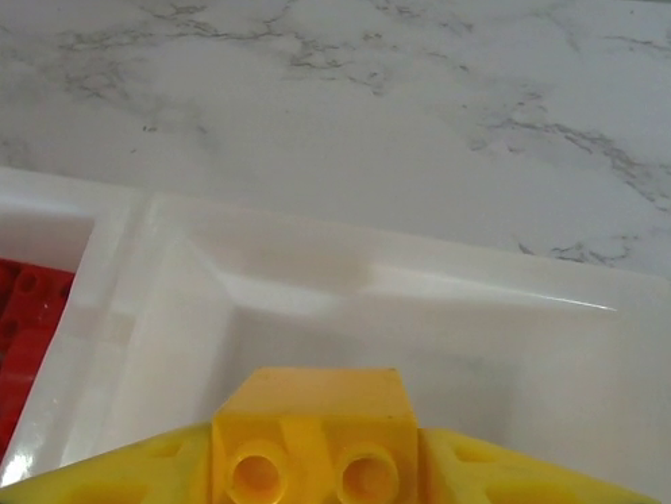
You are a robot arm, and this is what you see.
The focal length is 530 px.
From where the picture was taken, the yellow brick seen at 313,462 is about 8.1 cm away.
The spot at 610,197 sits 20.8 cm from the camera.
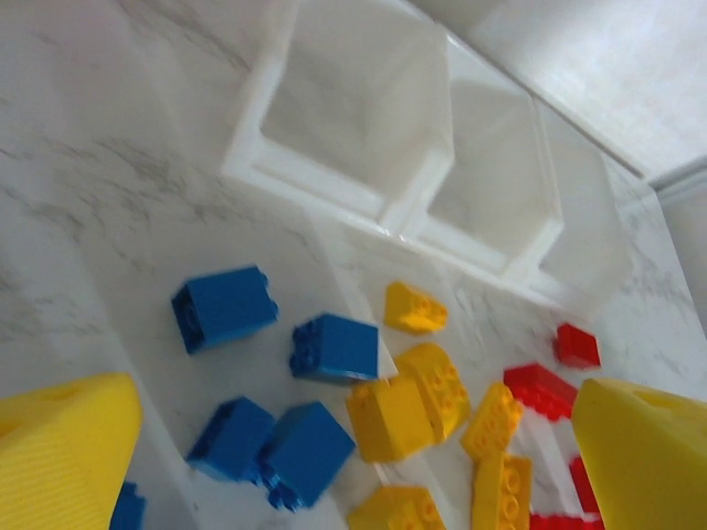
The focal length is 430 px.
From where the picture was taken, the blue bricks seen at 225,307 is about 20.8 cm away.
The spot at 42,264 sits 19.8 cm from the camera.
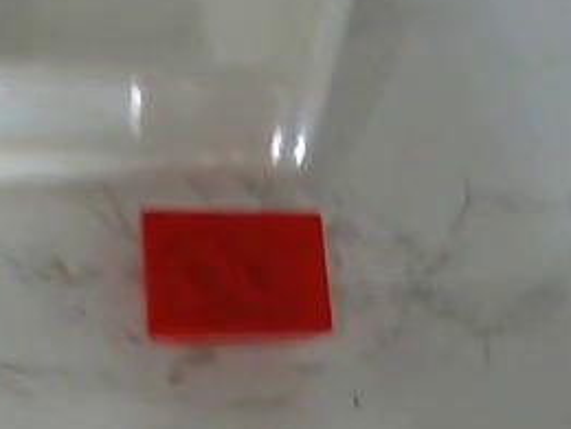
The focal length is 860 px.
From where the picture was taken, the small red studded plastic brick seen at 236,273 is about 21.3 cm away.
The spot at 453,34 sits 28.9 cm from the camera.
